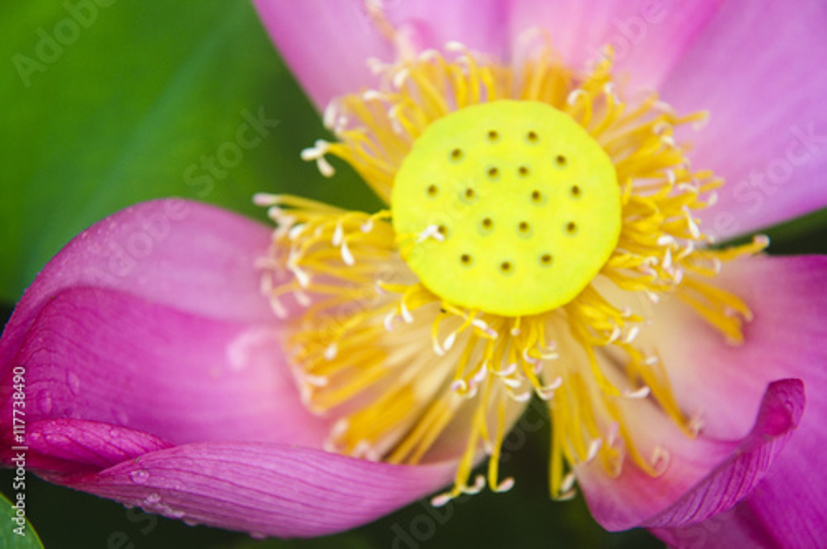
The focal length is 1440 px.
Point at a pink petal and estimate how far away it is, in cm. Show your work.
Location: (263, 486)
Opposite edges: (68, 483), (449, 480)
Size in the image = √((449 - 68)² + (483 - 480)²) = 381 px
True size ≈ 4.6 cm
Distance = focal length × true size / size in the image = 1440 × 4.6 / 381 = 17.4 cm
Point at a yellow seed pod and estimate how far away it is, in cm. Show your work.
Location: (506, 207)
Opposite edges: (391, 204), (619, 212)
Size in the image = √((619 - 391)² + (212 - 204)²) = 228 px
True size ≈ 3.1 cm
Distance = focal length × true size / size in the image = 1440 × 3.1 / 228 = 19.6 cm
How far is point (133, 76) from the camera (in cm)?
22.2
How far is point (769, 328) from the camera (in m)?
0.198
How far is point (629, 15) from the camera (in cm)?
21.5
